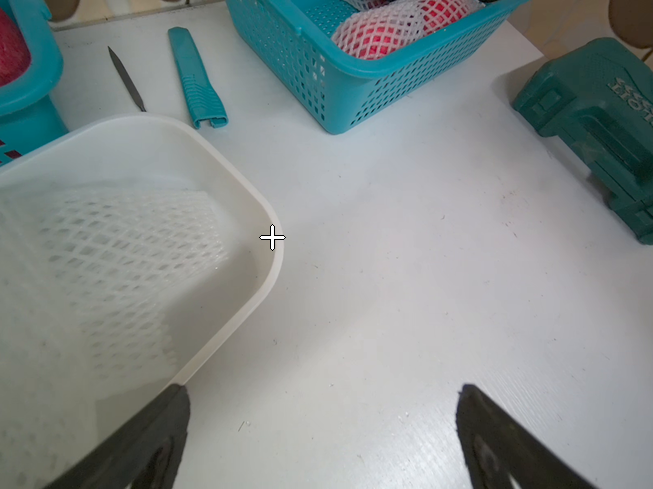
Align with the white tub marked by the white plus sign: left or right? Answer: left
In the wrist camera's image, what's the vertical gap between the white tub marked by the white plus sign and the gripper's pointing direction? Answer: up: 1.1 centimeters
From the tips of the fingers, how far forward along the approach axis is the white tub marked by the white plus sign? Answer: 9.8 centimeters
